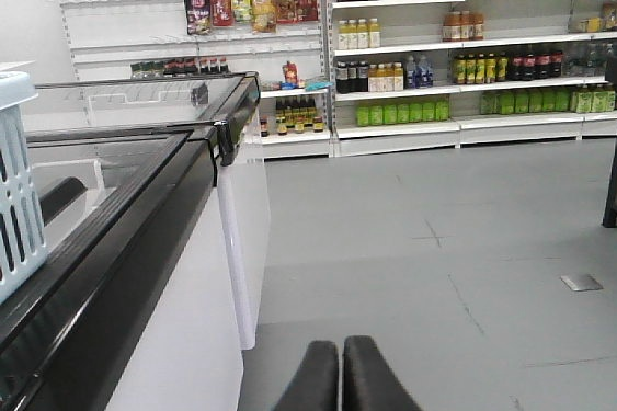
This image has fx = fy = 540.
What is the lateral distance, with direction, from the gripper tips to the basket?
23.7 centimetres to the left
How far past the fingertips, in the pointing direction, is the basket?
29.0 centimetres
